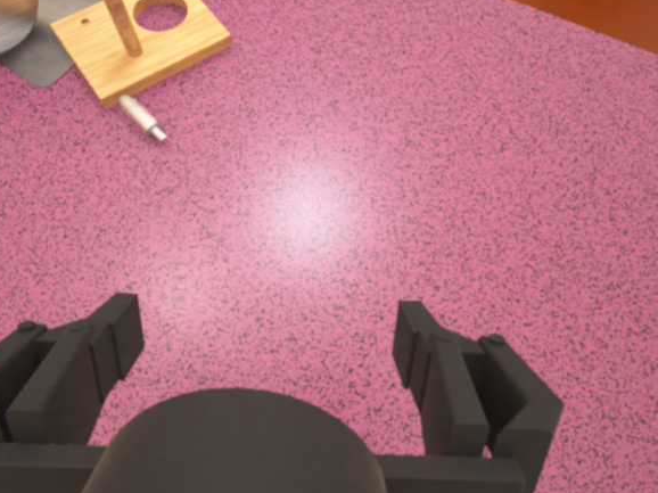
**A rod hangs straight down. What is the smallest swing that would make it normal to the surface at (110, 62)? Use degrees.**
0

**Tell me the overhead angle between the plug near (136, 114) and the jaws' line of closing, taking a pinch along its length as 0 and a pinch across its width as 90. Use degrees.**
44

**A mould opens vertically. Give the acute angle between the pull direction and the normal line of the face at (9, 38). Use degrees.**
90

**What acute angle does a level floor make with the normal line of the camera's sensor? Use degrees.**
67

